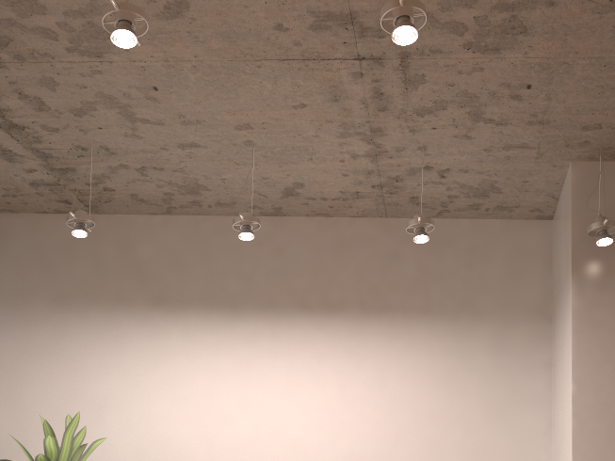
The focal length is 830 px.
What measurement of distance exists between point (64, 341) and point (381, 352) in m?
1.84

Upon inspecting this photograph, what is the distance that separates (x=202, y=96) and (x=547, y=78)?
1459 mm

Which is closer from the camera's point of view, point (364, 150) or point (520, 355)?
point (364, 150)

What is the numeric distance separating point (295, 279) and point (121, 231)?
1107 mm

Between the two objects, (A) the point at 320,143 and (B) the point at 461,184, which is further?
(B) the point at 461,184

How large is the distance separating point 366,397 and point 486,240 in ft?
3.68

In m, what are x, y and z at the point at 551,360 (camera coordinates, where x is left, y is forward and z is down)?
(-1.31, 4.36, 0.69)

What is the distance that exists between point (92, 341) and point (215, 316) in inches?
28.7

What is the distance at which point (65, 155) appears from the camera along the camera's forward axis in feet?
14.6

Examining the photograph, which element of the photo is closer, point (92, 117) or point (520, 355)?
point (92, 117)

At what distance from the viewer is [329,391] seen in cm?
450

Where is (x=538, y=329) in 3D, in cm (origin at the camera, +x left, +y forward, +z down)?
(-126, 444, 53)

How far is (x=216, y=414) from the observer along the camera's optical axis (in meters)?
4.55

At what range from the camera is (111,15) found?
3.30 meters

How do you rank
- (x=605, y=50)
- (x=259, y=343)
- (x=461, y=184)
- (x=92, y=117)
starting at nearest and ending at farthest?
1. (x=605, y=50)
2. (x=92, y=117)
3. (x=461, y=184)
4. (x=259, y=343)

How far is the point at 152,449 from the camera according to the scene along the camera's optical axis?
4534mm

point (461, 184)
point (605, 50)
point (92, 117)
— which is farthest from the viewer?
point (461, 184)

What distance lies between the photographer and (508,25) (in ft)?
10.2

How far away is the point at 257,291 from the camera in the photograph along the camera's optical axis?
4791 millimetres

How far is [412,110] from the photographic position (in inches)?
147

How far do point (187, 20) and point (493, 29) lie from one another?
1132 millimetres

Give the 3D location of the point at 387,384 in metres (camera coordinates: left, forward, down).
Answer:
(-0.43, 4.46, 0.83)

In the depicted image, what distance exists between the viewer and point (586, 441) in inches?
138
